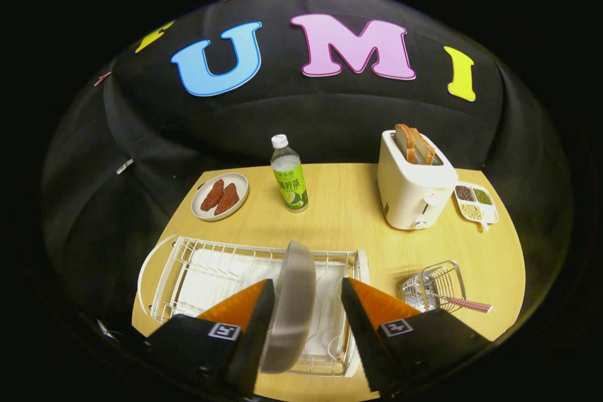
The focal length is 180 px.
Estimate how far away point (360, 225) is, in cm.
39.9
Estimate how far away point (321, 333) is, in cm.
23.2
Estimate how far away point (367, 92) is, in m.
0.403
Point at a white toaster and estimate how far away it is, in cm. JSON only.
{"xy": [414, 186], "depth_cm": 26.4}
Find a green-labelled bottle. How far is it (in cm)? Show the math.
Pixel: (289, 177)
Endpoints: (275, 177), (301, 168)
Size in pixels = sqrt((301 - 275)**2 + (177 - 168)**2) = 28 px
True size ~ 5.7 cm
Distance from the camera = focal length * true size / size in pixels = 180 * 5.7 / 28 = 36.6 cm
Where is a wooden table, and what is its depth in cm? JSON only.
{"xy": [347, 223], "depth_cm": 41.0}
